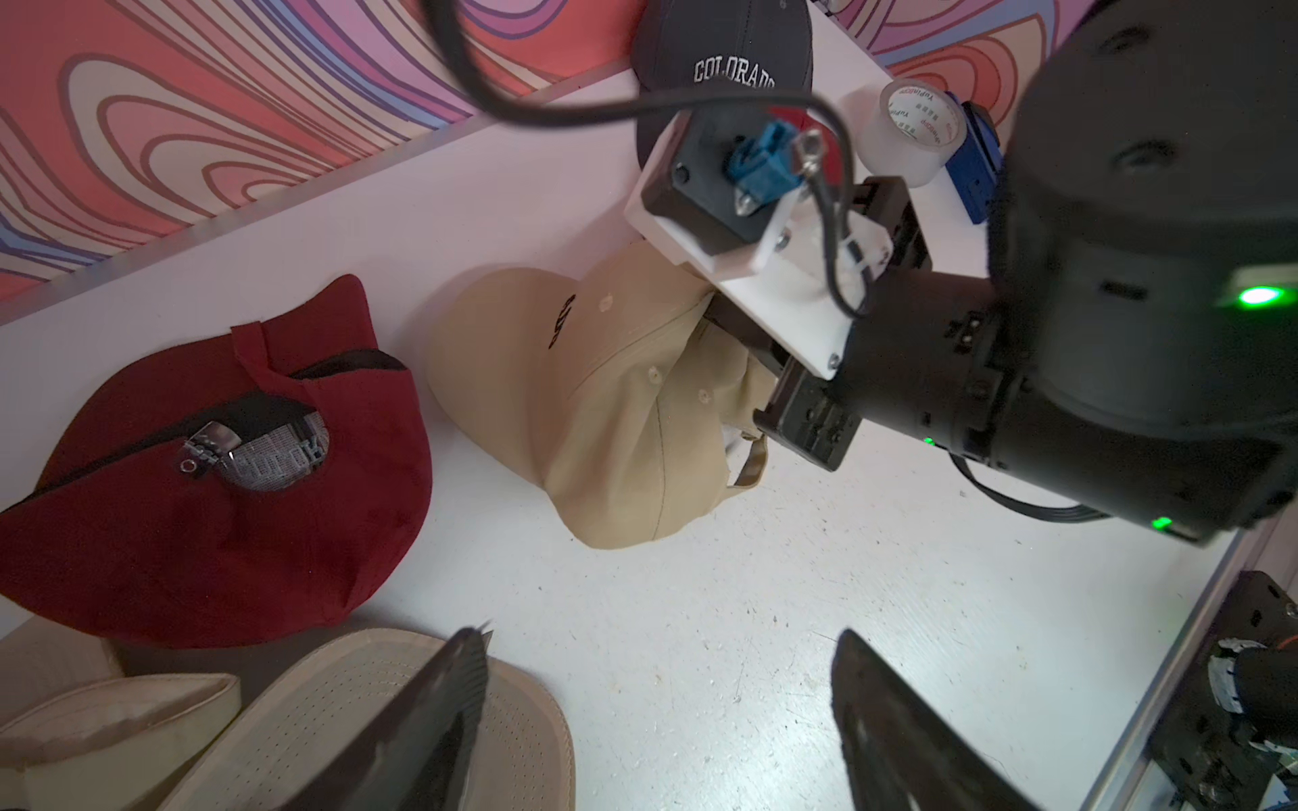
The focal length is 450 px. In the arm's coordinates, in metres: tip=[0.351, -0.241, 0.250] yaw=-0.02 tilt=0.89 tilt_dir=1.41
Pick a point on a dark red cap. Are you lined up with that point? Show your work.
Dark red cap: pixel (210, 492)
Going straight down, the gripper lands at: (596, 623)
Offset right in the picture: about -0.227 m
Offset up in the picture: about 0.068 m
Picture right, in the arm's axes = (cos(yaw), sin(yaw)) = (cos(-0.02), sin(-0.02)) = (1.000, -0.020)
Picture up, in the arm's axes = (-sin(yaw), cos(yaw)) = (0.020, 1.000)
Move = offset right * picture right + offset up * picture up = -0.227 * (1.000, -0.020) + 0.068 * (0.020, 1.000) = (-0.226, 0.073) m
Goal = tip + move = (0.351, -0.241) + (-0.226, 0.073) = (0.125, -0.168) m
Distance to move = sqrt((-0.226)^2 + 0.073^2) = 0.237 m
Lined up (within 0.02 m)? 0.237 >= 0.02, so no
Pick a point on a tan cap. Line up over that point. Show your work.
Tan cap: pixel (596, 421)
Going straight down, the gripper lands at: (596, 623)
Offset right in the picture: about -0.010 m
Offset up in the picture: about 0.090 m
Picture right, in the arm's axes = (cos(yaw), sin(yaw)) = (cos(-0.02), sin(-0.02)) = (1.000, -0.020)
Picture up, in the arm's axes = (-sin(yaw), cos(yaw)) = (0.020, 1.000)
Move = offset right * picture right + offset up * picture up = -0.010 * (1.000, -0.020) + 0.090 * (0.020, 1.000) = (-0.008, 0.090) m
Goal = tip + move = (0.351, -0.241) + (-0.008, 0.090) = (0.343, -0.151) m
Distance to move = sqrt((-0.008)^2 + 0.090^2) = 0.090 m
Already lined up (within 0.02 m)? 0.090 >= 0.02, so no
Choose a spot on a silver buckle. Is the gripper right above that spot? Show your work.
Silver buckle: pixel (210, 446)
Going straight down, the gripper lands at: (596, 623)
Offset right in the picture: about -0.237 m
Offset up in the picture: about 0.094 m
Picture right, in the arm's axes = (cos(yaw), sin(yaw)) = (cos(-0.02), sin(-0.02)) = (1.000, -0.020)
Picture up, in the arm's axes = (-sin(yaw), cos(yaw)) = (0.020, 1.000)
Move = offset right * picture right + offset up * picture up = -0.237 * (1.000, -0.020) + 0.094 * (0.020, 1.000) = (-0.235, 0.099) m
Goal = tip + move = (0.351, -0.241) + (-0.235, 0.099) = (0.116, -0.142) m
Distance to move = sqrt((-0.235)^2 + 0.099^2) = 0.255 m
Lined up (within 0.02 m)? 0.255 >= 0.02, so no
